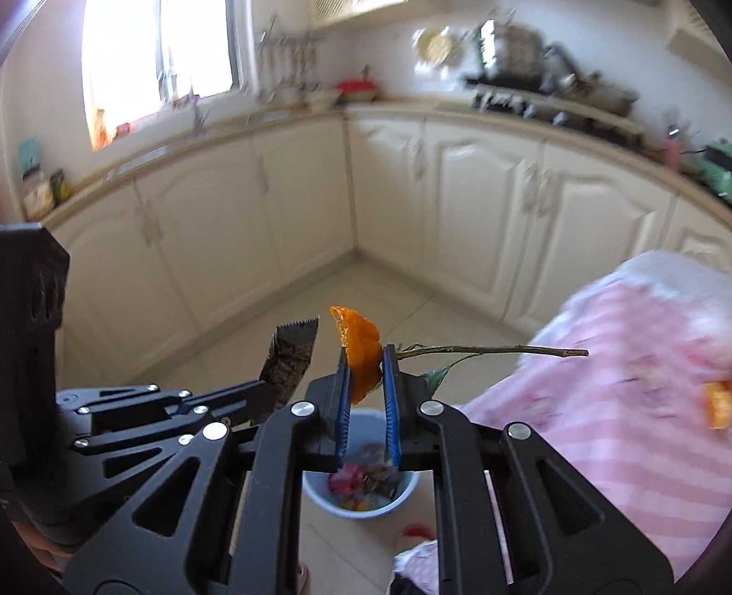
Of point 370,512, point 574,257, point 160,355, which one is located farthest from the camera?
point 160,355

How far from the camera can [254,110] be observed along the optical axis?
1.226 metres

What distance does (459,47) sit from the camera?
3.092 feet

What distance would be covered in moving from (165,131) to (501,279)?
5.204 ft

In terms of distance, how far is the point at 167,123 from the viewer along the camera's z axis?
901 millimetres

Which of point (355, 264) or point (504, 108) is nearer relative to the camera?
point (504, 108)

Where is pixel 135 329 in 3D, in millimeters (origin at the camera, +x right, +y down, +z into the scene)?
(-860, 135, 806)

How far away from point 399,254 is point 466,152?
0.582m

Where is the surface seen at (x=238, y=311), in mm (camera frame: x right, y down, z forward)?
(-541, 65, 1132)

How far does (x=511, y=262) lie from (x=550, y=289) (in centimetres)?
16.2

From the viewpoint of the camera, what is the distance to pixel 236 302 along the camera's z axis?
1.103 metres

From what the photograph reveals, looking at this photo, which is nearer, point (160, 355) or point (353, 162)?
point (160, 355)

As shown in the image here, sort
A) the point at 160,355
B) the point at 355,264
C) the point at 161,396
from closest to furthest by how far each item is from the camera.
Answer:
the point at 161,396
the point at 160,355
the point at 355,264

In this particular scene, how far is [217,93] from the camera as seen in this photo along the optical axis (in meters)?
1.125

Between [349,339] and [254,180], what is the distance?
100.1cm

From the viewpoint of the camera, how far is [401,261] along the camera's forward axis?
1279mm

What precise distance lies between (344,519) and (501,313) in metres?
0.878

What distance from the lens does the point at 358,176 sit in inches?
46.66

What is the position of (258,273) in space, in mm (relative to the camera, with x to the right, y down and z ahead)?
(-445, -98, 1125)

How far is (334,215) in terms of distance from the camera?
127.6 cm

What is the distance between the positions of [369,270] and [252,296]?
23.62 inches

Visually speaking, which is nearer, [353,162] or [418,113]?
[418,113]

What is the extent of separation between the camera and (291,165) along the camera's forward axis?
3.271 ft
